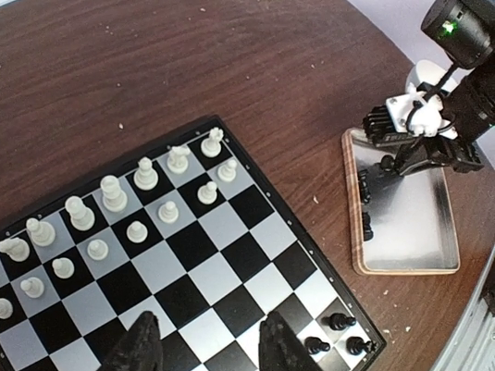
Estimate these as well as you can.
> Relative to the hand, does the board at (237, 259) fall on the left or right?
right
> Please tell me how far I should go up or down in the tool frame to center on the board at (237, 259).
0.082 m down
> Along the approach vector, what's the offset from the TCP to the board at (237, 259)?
0.126 m
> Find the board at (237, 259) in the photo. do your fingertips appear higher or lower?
lower
